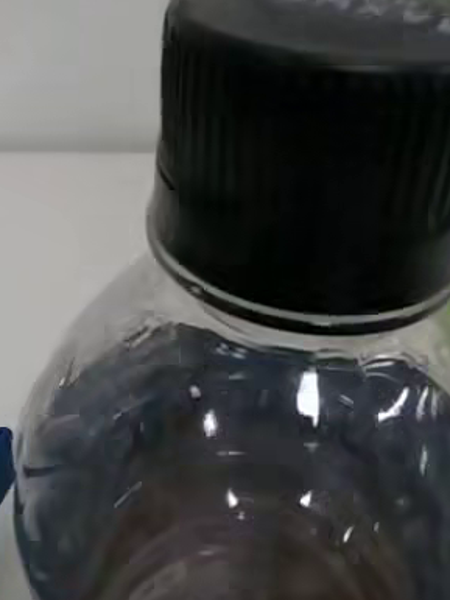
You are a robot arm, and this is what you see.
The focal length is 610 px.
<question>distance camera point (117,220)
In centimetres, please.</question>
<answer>36 cm</answer>
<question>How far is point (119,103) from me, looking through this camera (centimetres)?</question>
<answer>40 cm</answer>
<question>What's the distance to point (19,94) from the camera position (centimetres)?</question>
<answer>40 cm</answer>
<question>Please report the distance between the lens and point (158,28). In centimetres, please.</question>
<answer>38 cm</answer>
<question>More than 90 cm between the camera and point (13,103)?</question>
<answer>Nope</answer>
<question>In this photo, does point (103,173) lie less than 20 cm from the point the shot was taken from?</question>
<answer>Nope</answer>
